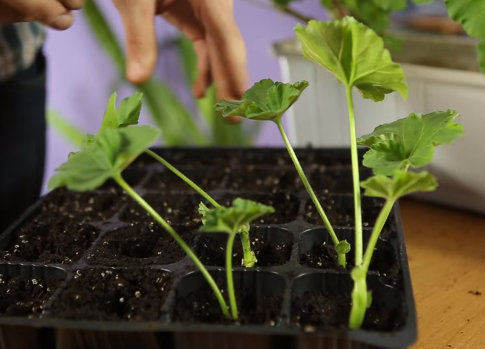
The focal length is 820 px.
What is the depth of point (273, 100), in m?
0.369
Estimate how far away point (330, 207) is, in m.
0.462
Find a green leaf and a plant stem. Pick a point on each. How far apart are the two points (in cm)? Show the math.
Green leaf: pixel (353, 56), depth ≈ 34.8 cm
Plant stem: pixel (354, 178), depth ≈ 36.9 cm
Offset in the image plane ≈ 5.2 cm
Depth offset = 36.9 − 34.8 = 2.1 cm
Distance = √(offset in the image plane² + depth offset²) = √(5.2² + 2.1²) = 5.6 cm
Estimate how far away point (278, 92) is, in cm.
36.9
